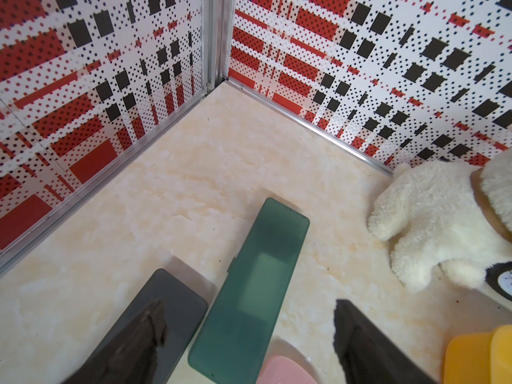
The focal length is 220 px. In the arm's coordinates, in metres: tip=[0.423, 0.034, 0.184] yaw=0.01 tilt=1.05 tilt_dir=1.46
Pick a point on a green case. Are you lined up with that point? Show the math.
Green case: pixel (231, 344)
Where the gripper would land if lowered vertically: (217, 325)
Gap right in the image ≈ 0.015 m
Gap up in the image ≈ -0.015 m
Image right, in the arm's axes = (cos(yaw), sin(yaw)) = (cos(0.01), sin(0.01)) = (1.000, 0.010)
Image up, in the arm's axes = (-sin(yaw), cos(yaw)) = (-0.010, 1.000)
Move = gap right × image right + gap up × image up = 0.015 × (1.000, 0.010) + (-0.015) × (-0.010, 1.000) = (0.015, -0.015) m
Target = tip + move = (0.423, 0.034) + (0.015, -0.015) = (0.438, 0.019) m
Length of the move = √(0.015² + (-0.015)²) = 0.021 m
Lined up (within 0.02 m)? 0.021 ≥ 0.02, so no
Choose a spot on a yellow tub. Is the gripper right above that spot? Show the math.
Yellow tub: pixel (476, 349)
Where the gripper would land if lowered vertically: (217, 325)
Gap right in the image ≈ 0.269 m
Gap up in the image ≈ -0.020 m
Image right, in the arm's axes = (cos(yaw), sin(yaw)) = (cos(0.01), sin(0.01)) = (1.000, 0.010)
Image up, in the arm's axes = (-sin(yaw), cos(yaw)) = (-0.010, 1.000)
Move = gap right × image right + gap up × image up = 0.269 × (1.000, 0.010) + (-0.020) × (-0.010, 1.000) = (0.269, -0.017) m
Target = tip + move = (0.423, 0.034) + (0.269, -0.017) = (0.692, 0.017) m
Length of the move = √(0.269² + (-0.017)²) = 0.270 m
Lined up (within 0.02 m)? 0.270 ≥ 0.02, so no
